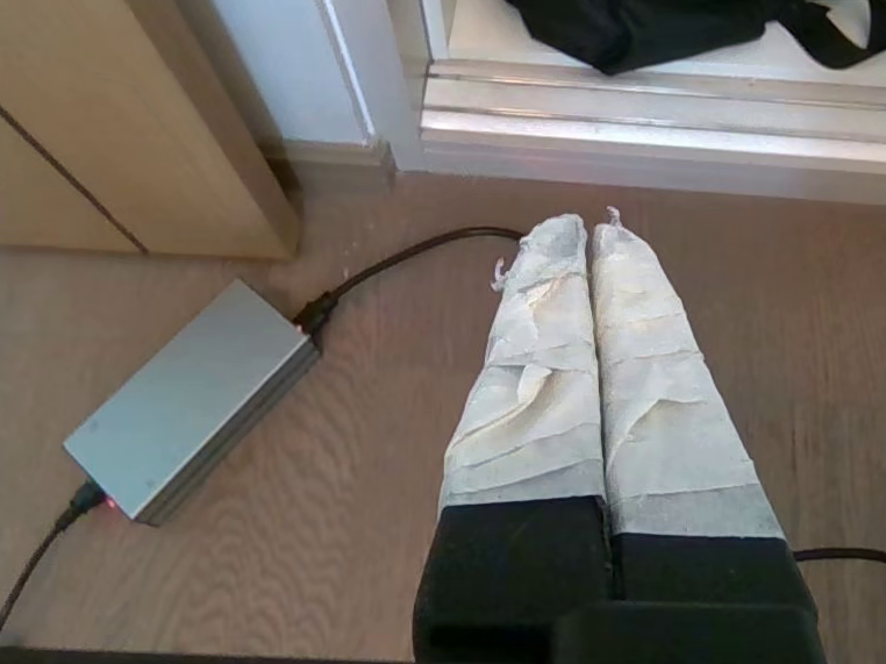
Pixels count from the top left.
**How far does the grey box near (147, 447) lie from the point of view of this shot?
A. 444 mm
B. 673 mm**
B

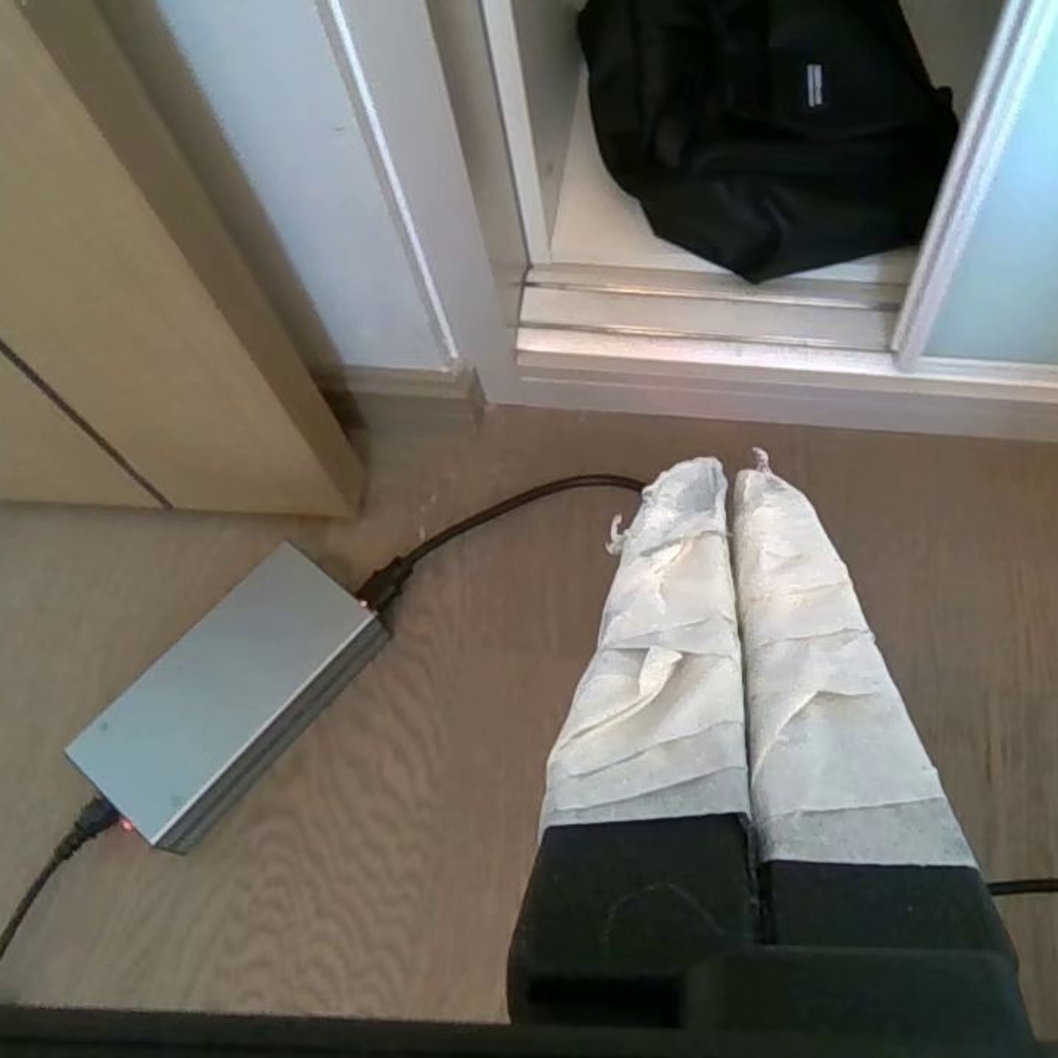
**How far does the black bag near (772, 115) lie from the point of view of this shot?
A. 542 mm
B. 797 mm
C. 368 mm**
B

